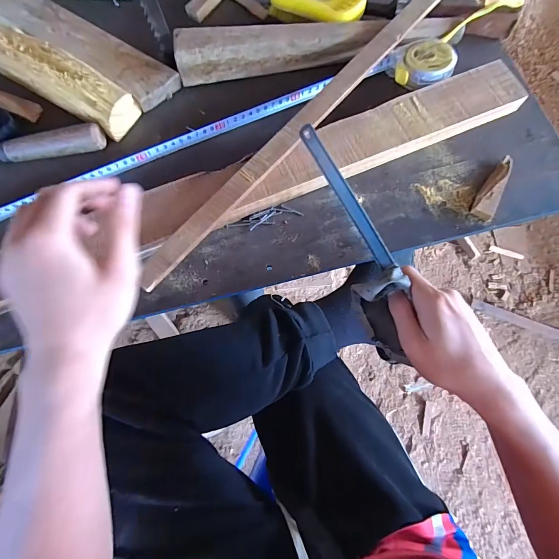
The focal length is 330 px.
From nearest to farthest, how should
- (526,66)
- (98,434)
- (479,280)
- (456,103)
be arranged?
(98,434) → (456,103) → (479,280) → (526,66)

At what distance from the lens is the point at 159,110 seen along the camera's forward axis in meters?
0.414

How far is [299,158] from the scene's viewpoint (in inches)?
14.27

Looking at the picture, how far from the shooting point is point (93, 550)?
0.856 ft

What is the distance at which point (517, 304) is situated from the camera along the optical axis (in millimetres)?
1095

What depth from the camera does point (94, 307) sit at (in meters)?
0.225

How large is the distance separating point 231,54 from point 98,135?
18.2 centimetres

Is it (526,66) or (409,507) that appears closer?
(409,507)

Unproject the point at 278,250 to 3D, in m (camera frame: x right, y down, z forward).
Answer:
(-0.001, -0.032, 0.360)

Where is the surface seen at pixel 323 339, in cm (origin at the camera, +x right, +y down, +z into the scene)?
(6.3, 8.7, 47.8)

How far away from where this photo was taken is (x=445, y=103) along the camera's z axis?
383 millimetres

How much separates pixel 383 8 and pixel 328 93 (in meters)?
0.182

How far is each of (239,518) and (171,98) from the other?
523 millimetres

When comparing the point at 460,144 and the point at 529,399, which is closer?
the point at 529,399

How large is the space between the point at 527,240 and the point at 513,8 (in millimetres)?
979

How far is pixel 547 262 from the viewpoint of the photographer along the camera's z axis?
1131 millimetres

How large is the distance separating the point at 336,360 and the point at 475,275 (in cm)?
84.1

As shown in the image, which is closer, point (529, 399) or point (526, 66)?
point (529, 399)

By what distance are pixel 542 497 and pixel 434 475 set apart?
0.785 meters

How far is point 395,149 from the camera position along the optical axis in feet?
1.212

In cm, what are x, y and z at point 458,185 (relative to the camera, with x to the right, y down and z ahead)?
(20.5, -10.7, 37.7)

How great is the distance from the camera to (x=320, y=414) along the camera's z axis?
456 millimetres

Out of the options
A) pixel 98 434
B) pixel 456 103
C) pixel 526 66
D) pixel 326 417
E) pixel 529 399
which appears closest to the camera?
pixel 98 434
